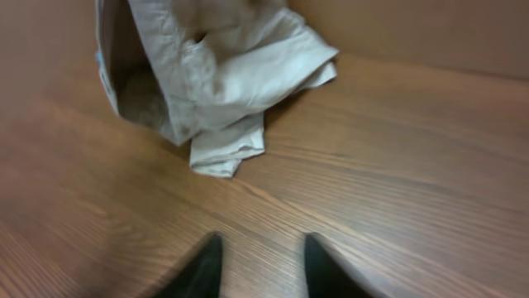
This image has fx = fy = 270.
* **lateral correction for the cloth at 228,74:** left
* **fingertip approach offset of the cloth at 228,74:** 0.418 m
